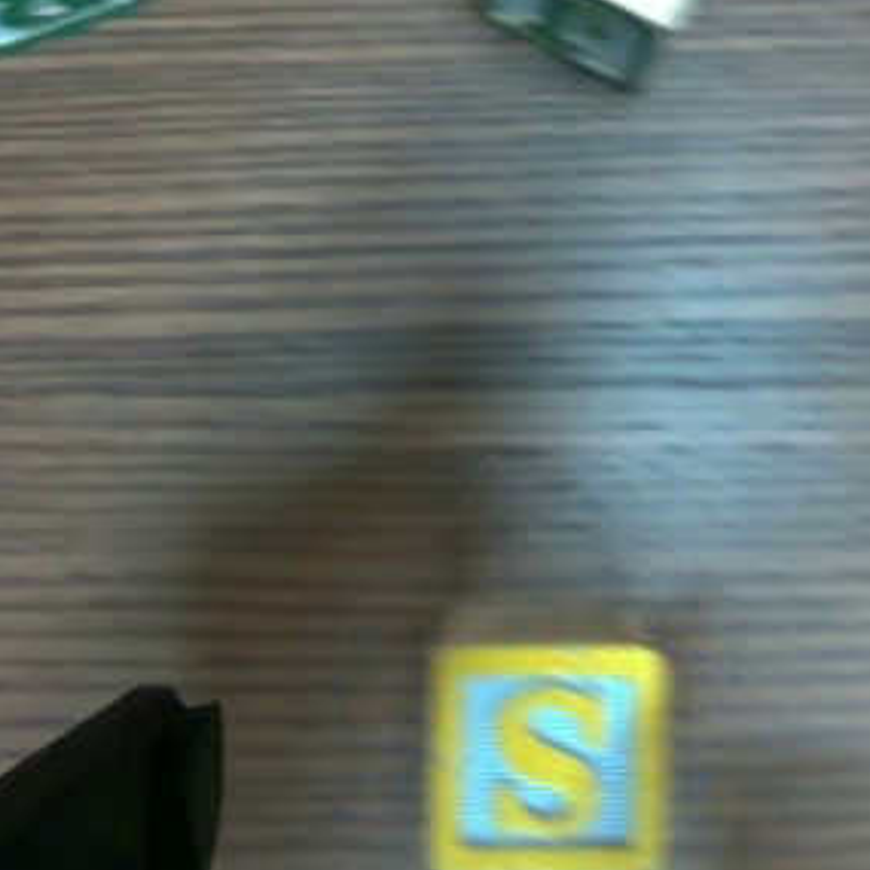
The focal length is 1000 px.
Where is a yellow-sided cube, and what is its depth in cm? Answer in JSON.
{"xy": [551, 682], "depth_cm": 12.8}
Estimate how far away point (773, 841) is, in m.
0.160
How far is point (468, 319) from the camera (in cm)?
16.1
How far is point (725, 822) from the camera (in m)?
0.159
